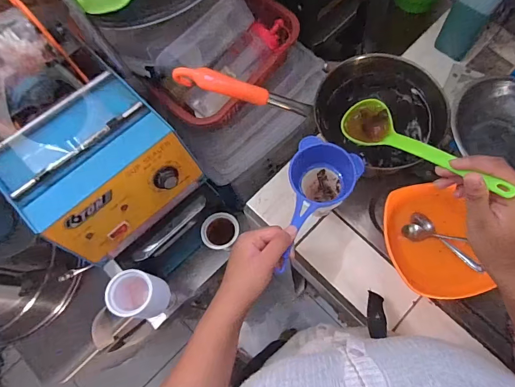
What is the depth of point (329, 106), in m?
0.474
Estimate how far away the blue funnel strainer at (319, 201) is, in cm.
48.3
